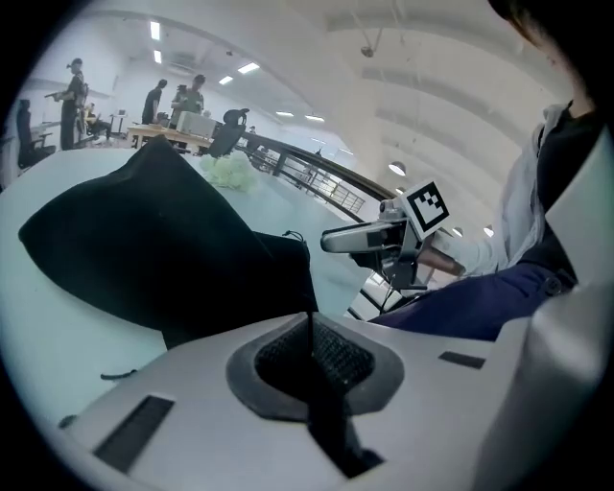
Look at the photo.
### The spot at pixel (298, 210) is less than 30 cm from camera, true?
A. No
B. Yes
A. No

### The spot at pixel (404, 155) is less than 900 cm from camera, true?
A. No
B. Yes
B. Yes

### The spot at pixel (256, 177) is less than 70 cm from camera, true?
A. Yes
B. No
A. Yes

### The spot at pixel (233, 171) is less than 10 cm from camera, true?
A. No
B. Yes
A. No

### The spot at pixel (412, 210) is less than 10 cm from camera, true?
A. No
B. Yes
A. No

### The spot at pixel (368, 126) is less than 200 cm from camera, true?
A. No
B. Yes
A. No

